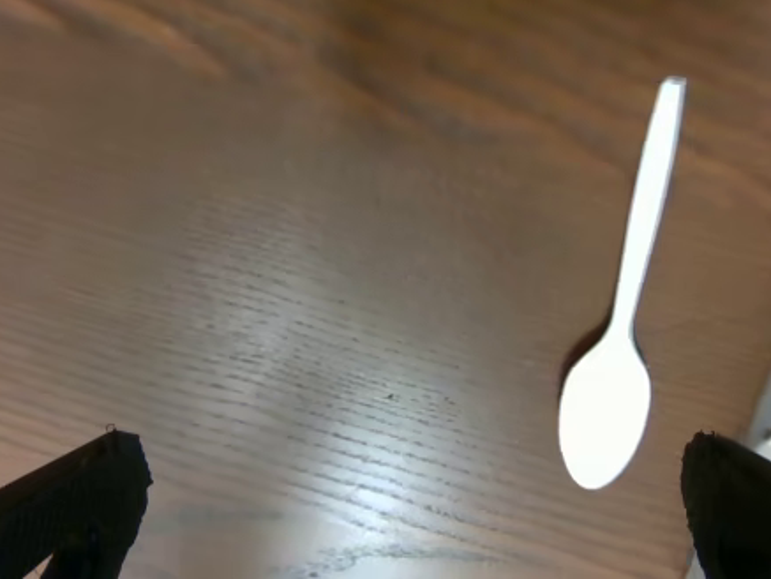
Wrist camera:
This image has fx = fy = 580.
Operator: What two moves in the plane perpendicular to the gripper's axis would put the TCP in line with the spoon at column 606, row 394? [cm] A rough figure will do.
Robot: 8 centimeters to the right, 8 centimeters down.
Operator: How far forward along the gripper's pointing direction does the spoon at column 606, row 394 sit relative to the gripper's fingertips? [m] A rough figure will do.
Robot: 0.12 meters.
